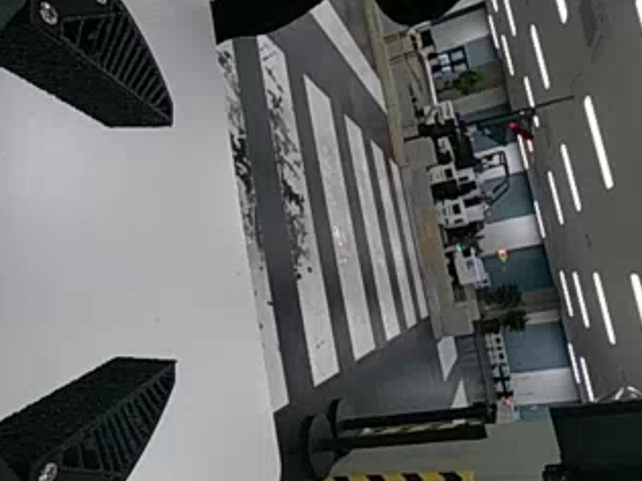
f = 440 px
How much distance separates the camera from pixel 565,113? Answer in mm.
About 7218 mm.
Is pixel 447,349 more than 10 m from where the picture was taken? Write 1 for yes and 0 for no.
0
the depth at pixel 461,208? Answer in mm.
About 9110 mm.
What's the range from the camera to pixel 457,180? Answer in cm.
About 930.6 cm.
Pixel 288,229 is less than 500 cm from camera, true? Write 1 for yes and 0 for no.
1
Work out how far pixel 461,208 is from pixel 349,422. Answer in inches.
About 283.7 in.
